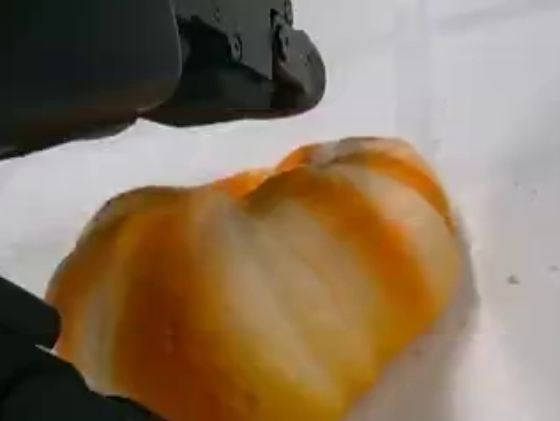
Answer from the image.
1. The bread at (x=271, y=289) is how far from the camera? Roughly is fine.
The camera is 15 cm from the bread at (x=271, y=289).
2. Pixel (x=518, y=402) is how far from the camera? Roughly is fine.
The camera is 15 cm from pixel (x=518, y=402).
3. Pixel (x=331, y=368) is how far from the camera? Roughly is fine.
The camera is 15 cm from pixel (x=331, y=368).
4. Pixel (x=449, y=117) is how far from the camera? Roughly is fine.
The camera is 23 cm from pixel (x=449, y=117).
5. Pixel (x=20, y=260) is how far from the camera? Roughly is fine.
The camera is 25 cm from pixel (x=20, y=260).
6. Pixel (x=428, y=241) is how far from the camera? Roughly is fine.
The camera is 16 cm from pixel (x=428, y=241).
